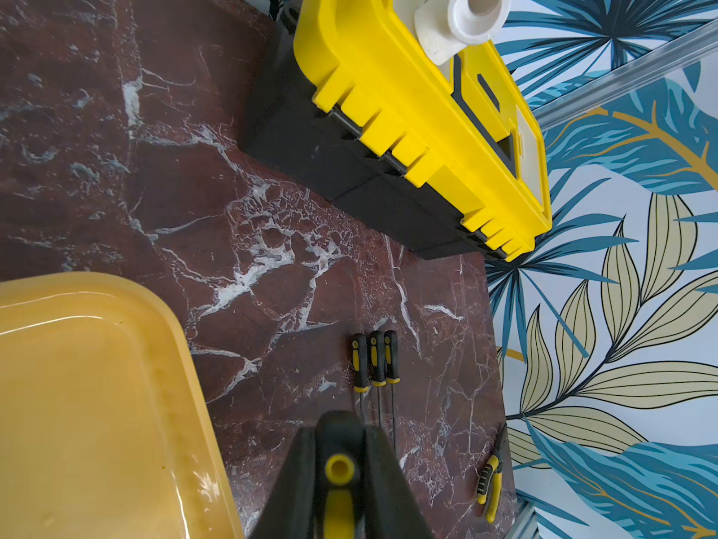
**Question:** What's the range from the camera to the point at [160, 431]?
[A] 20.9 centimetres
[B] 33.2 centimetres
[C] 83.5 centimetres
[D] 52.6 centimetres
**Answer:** A

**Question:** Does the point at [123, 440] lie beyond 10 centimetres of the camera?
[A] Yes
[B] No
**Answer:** A

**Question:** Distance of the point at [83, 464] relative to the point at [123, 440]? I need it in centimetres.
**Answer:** 2.2 centimetres

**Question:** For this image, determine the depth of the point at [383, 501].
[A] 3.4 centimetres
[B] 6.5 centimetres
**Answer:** B

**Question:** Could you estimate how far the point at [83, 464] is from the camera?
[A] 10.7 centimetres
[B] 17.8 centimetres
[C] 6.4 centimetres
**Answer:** B

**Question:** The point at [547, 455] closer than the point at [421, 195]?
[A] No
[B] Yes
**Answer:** A

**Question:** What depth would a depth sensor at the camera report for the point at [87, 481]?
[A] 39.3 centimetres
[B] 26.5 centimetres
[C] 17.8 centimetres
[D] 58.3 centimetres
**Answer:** C

